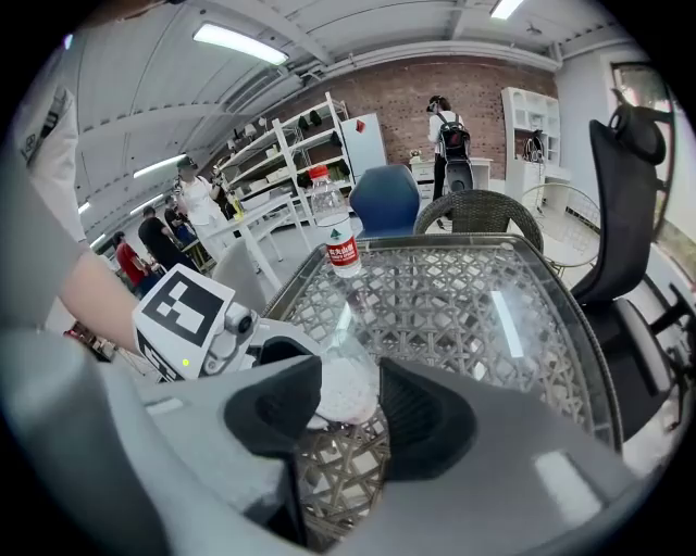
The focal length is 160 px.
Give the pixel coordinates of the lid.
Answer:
[346,379]

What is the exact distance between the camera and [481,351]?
0.172m

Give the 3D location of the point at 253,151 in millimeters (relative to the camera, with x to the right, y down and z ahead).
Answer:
(-1948, -2492, 2504)

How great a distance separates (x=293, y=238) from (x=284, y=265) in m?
0.858

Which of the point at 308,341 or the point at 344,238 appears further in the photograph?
the point at 344,238

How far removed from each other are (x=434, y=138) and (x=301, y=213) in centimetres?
252.3

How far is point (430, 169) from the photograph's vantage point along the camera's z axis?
76.08 inches

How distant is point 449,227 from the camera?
1.699 m

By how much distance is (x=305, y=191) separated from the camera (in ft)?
8.611

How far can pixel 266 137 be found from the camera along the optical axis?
81.53 inches

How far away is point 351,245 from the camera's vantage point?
0.314 metres

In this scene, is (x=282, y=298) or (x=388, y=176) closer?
(x=282, y=298)

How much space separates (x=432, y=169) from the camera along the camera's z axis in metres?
1.920

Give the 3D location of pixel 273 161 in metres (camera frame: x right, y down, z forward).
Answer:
(-1.435, -2.118, 2.482)

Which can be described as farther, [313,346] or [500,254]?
[500,254]

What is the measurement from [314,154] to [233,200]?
7.641 ft

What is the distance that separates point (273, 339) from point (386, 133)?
318.2 centimetres

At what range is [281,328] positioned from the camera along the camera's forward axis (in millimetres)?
175
